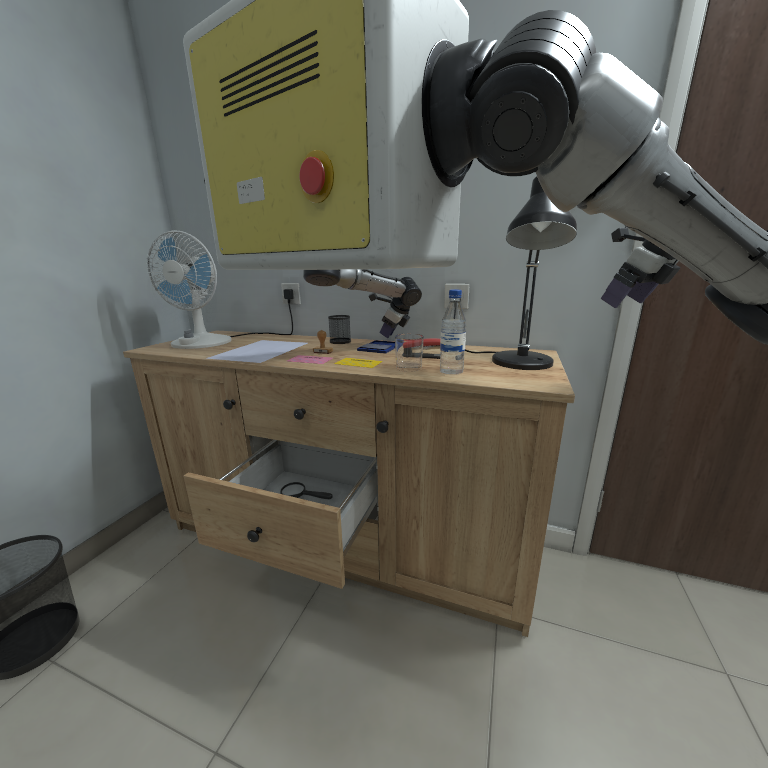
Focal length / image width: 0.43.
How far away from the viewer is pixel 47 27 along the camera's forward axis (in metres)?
1.109

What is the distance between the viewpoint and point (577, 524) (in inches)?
52.75

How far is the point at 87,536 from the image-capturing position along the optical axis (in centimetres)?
136.2

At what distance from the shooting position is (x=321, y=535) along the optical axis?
851mm

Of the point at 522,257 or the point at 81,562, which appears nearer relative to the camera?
the point at 522,257

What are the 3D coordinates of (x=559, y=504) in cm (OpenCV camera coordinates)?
(67.1, 46.1, 134.6)

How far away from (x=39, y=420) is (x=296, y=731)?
4.060 feet

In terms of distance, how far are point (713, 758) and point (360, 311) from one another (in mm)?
1532

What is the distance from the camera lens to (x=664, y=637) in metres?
1.064

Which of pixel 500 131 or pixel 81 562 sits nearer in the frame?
pixel 500 131

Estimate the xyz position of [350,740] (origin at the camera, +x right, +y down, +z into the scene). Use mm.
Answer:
(-80, 856, 845)

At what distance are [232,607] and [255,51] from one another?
1.413 meters

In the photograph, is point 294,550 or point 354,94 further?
point 294,550

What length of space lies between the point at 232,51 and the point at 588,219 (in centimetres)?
102.3

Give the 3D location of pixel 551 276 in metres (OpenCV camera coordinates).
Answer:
(0.533, -0.342, 1.120)

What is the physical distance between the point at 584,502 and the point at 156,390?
1.621 meters

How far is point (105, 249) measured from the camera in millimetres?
1325

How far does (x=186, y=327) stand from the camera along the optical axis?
5.535 ft

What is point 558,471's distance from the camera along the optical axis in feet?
4.289

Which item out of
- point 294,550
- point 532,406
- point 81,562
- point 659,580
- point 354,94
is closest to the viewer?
point 354,94

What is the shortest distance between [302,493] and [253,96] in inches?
42.10

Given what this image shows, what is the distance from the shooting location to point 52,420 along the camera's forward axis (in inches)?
48.04

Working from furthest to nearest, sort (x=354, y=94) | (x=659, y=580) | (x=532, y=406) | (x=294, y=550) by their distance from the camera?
(x=659, y=580), (x=294, y=550), (x=532, y=406), (x=354, y=94)
